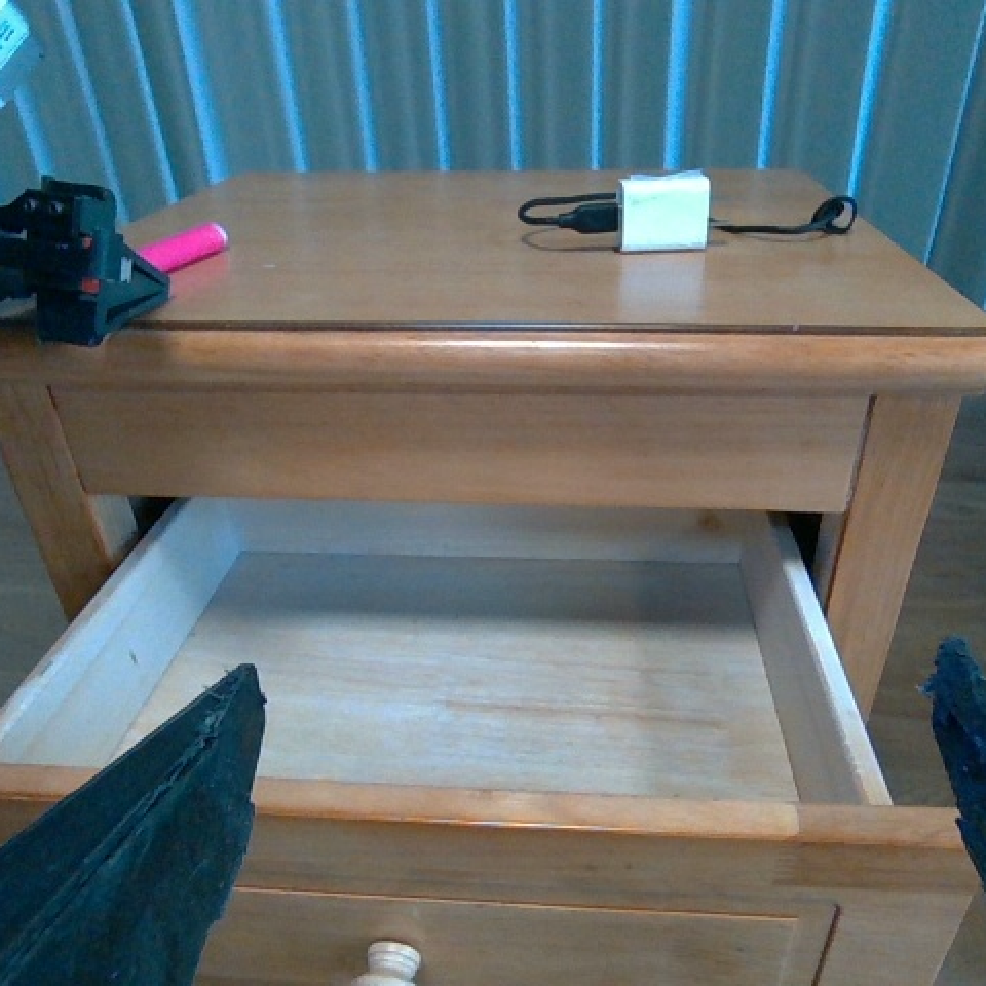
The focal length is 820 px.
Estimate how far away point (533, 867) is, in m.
0.256
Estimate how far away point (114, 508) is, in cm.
43.5
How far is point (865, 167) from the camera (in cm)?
151.1
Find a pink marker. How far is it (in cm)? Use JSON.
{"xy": [194, 245], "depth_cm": 45.4}
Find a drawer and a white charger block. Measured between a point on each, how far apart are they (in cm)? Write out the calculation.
Drawer: pixel (572, 730), depth ≈ 42.3 cm
White charger block: pixel (664, 206), depth ≈ 44.4 cm
Difference in the image plane ≈ 28.4 cm
Depth difference = 44.4 - 42.3 = 2.1 cm
Total distance = √(difference in the image plane² + depth difference²) = √(28.4² + 2.1²) = 28.5 cm
